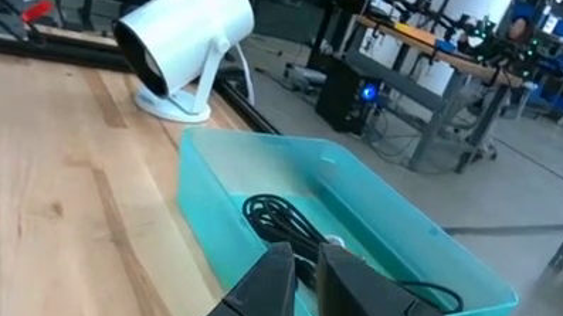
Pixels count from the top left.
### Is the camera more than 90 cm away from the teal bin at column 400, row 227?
No.

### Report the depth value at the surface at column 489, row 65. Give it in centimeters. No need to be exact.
Roughly 333 cm.

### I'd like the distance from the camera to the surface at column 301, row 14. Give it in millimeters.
Roughly 4704 mm.

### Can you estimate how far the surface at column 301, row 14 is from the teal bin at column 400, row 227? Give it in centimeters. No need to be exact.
Roughly 453 cm.

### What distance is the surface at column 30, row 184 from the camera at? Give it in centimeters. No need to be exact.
Roughly 38 cm.

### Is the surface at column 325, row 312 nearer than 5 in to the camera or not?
Yes.

